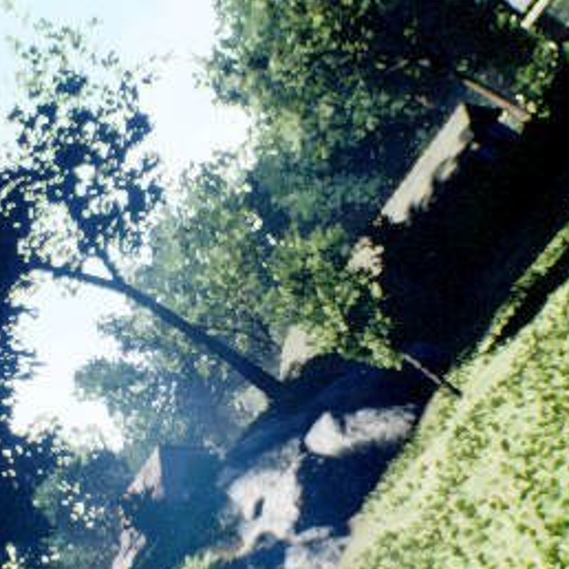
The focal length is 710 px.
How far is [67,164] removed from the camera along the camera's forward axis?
101ft

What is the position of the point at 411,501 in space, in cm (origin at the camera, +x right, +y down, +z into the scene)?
(214, 386, 1272)

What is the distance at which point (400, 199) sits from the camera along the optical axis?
48.5 metres

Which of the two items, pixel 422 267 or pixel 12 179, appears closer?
pixel 12 179

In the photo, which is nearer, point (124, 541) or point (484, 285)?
point (484, 285)

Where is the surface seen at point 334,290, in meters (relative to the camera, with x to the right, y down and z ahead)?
(0.93, 0.16, 15.42)

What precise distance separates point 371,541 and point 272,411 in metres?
9.94

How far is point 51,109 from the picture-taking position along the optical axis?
3230cm

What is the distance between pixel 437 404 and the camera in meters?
17.1

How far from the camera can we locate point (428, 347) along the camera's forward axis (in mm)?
22868

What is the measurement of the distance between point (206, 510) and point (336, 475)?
4.73m

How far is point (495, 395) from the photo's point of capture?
43.1 feet

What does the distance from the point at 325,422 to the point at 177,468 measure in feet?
190

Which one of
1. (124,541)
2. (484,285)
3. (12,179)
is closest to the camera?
(484,285)

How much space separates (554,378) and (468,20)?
264 ft

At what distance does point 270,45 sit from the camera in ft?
168

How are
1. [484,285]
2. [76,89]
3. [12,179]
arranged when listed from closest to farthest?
[484,285] → [12,179] → [76,89]

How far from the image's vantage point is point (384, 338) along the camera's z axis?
14.8 m

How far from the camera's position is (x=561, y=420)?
925cm

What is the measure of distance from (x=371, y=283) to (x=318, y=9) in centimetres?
4077

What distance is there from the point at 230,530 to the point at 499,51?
77638 mm

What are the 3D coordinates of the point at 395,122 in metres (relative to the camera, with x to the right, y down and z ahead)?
(11.40, -17.50, 83.57)

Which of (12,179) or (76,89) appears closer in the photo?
(12,179)
